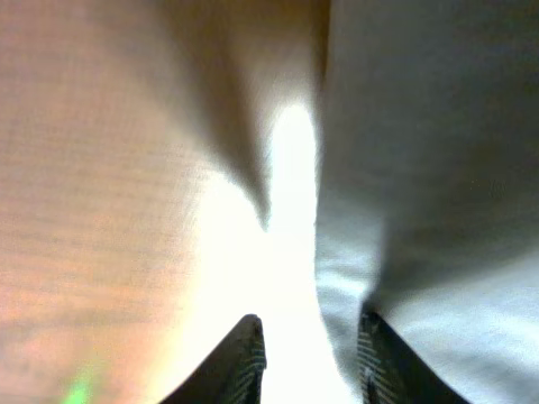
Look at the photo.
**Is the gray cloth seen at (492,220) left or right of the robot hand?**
right

